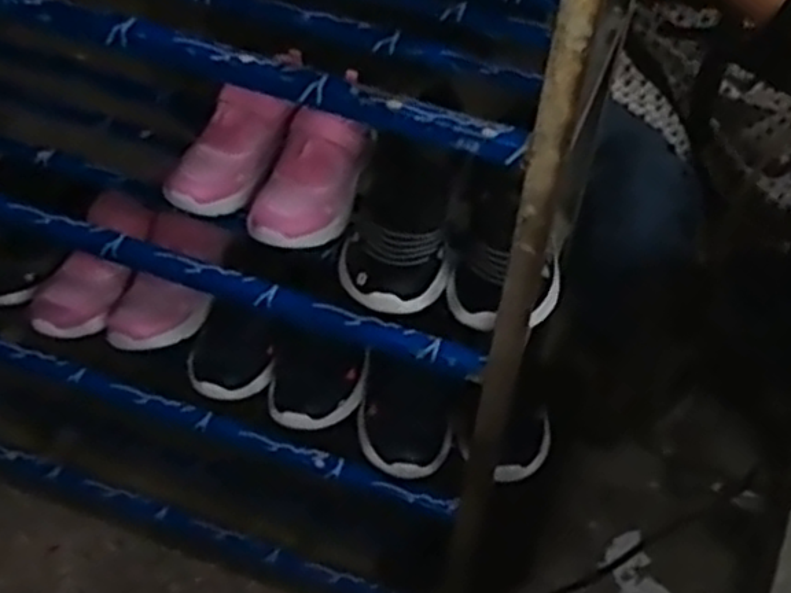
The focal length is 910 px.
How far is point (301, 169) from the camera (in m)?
0.842
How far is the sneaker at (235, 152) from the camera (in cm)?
89.3
